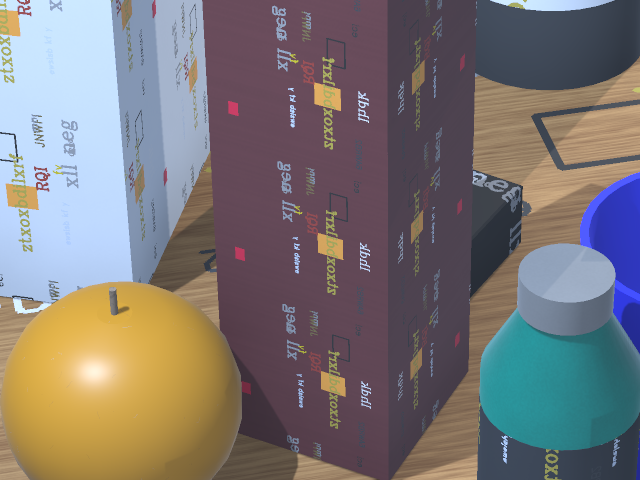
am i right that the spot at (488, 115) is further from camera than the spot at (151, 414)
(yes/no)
yes
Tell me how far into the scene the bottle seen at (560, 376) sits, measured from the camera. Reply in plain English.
The bottle seen at (560, 376) lies at roughly 30.9 inches from the camera.
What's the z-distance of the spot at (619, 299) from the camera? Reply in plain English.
Relative to the camera, the spot at (619, 299) sits at a depth of 32.2 inches.
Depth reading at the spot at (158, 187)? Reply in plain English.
Along the camera's viewing axis, the spot at (158, 187) is 38.6 inches out.
